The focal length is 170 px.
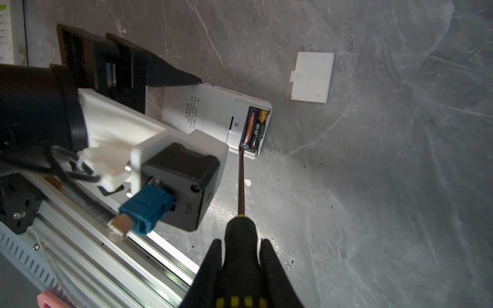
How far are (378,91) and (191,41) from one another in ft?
0.725

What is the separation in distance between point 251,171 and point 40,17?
37.5 cm

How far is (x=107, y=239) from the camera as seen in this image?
24.8 cm

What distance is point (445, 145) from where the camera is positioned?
0.175m

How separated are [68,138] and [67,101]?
20 mm

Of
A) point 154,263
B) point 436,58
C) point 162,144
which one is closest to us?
point 162,144

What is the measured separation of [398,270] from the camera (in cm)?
18.4

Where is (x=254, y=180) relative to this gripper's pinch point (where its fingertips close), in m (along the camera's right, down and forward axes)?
(0.017, -0.015, 0.113)

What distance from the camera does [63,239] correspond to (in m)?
0.261

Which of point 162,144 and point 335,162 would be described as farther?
point 335,162

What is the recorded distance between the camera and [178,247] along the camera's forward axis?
0.226m

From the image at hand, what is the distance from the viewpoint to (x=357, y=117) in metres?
0.187

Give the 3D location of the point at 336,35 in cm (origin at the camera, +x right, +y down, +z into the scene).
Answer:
(10.5, -11.6, 18.9)

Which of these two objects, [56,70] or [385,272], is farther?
[385,272]

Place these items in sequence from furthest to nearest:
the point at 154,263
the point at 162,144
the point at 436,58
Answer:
the point at 154,263 → the point at 436,58 → the point at 162,144

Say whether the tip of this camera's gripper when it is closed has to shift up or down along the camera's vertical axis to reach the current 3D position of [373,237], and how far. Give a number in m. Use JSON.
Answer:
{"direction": "down", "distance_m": 0.040}

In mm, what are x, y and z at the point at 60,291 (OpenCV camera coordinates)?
(-268, 199, 257)

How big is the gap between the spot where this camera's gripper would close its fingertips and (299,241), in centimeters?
13.6

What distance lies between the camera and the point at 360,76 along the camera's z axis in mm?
186

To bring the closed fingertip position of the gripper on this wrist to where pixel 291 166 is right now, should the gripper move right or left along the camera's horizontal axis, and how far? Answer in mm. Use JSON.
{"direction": "right", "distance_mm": 59}

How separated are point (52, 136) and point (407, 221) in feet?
1.001

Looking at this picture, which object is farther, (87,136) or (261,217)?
(261,217)

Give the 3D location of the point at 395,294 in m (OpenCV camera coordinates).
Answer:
(0.166, 0.146, 0.185)

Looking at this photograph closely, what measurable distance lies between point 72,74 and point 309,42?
21.2 cm

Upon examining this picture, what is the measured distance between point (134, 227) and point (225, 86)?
177 mm

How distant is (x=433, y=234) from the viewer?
17.8 cm

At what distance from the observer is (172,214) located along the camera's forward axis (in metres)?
0.083
